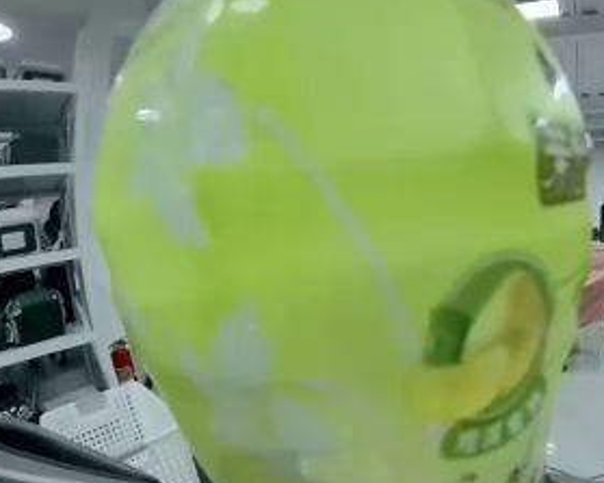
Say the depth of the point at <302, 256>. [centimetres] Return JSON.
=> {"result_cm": 5.5}
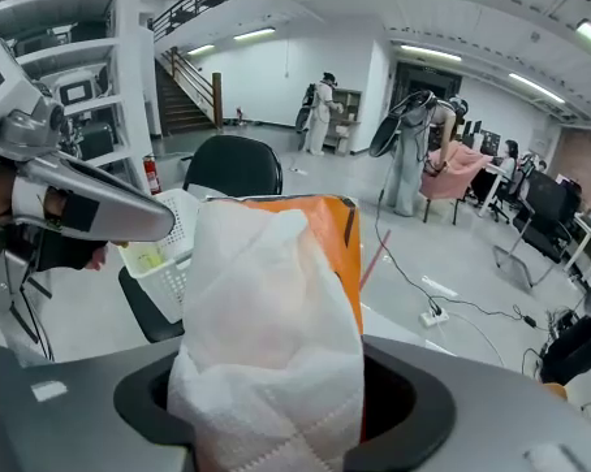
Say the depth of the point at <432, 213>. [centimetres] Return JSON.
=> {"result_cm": 210.1}
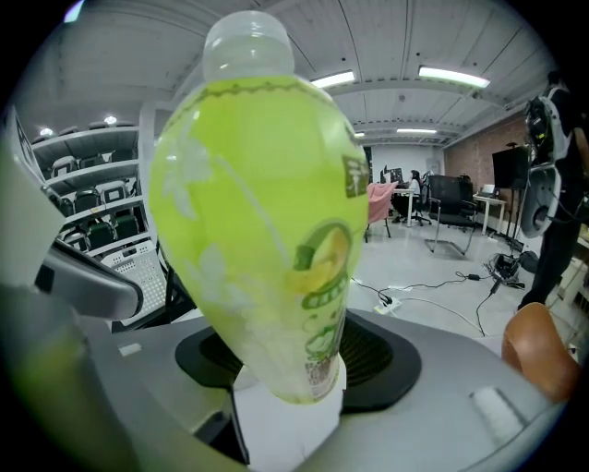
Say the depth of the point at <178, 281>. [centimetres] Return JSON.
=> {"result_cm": 38.7}
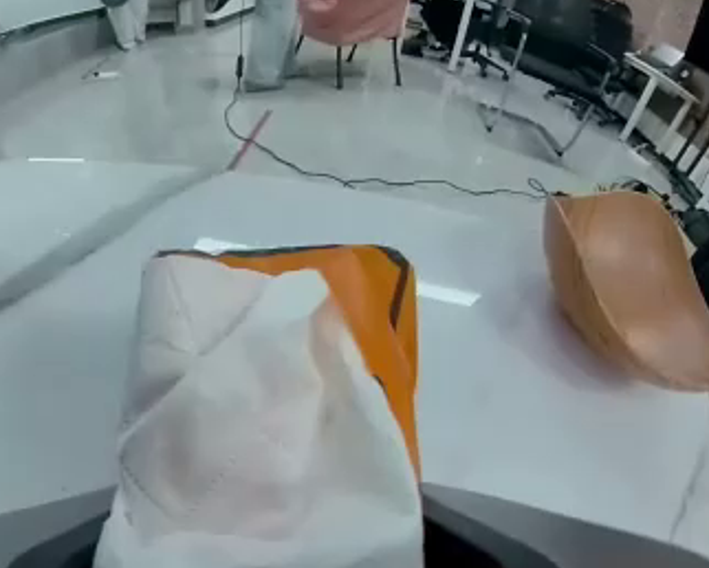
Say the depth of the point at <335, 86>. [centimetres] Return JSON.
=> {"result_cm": 187.3}
